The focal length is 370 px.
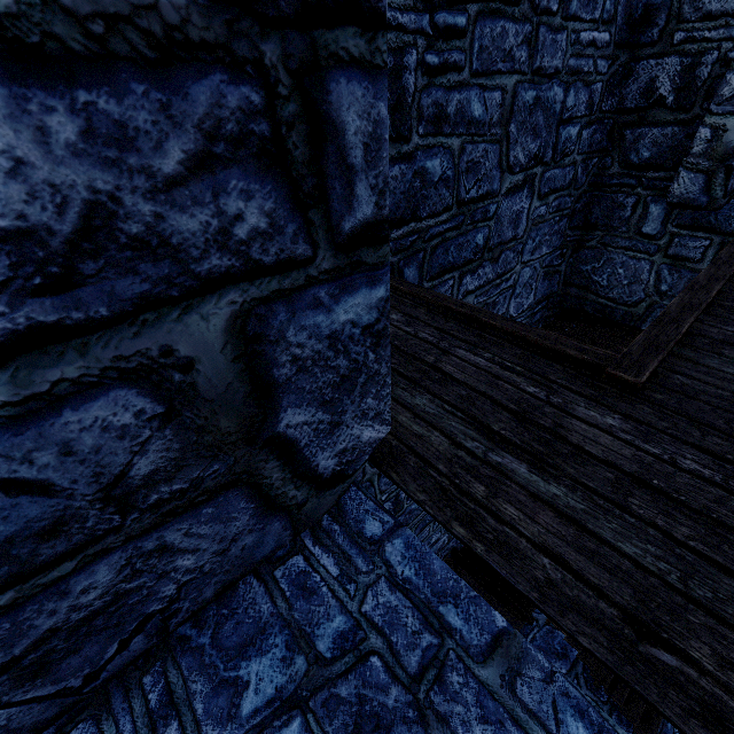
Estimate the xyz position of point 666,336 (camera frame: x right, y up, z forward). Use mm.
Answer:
(1853, 188, 2268)

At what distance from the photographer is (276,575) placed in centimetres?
129

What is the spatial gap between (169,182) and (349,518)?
1266 millimetres

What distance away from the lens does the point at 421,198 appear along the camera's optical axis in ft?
11.0

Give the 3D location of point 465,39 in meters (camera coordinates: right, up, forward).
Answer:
(0.78, 2.62, 2.93)

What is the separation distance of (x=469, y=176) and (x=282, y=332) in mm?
3487

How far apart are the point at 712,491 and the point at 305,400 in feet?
5.44

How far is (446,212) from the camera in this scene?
12.0ft

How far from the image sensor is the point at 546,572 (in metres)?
1.25

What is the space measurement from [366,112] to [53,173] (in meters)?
0.64

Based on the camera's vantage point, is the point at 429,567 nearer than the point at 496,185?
Yes

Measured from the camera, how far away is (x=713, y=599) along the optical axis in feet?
3.81

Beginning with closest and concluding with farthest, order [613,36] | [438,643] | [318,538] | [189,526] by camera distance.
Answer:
[189,526] → [438,643] → [318,538] → [613,36]

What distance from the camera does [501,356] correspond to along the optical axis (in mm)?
2287

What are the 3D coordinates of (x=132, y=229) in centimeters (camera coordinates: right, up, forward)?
(-41, 24, 64)

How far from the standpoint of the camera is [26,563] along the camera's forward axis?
2.49 ft

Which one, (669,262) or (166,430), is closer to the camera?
(166,430)

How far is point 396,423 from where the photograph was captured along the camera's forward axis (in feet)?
6.03

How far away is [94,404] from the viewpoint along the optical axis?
72 centimetres

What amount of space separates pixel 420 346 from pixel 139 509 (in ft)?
5.96

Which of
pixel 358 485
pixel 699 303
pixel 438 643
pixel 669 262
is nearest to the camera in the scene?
pixel 438 643

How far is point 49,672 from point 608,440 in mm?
2104

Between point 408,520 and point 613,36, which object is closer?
point 613,36
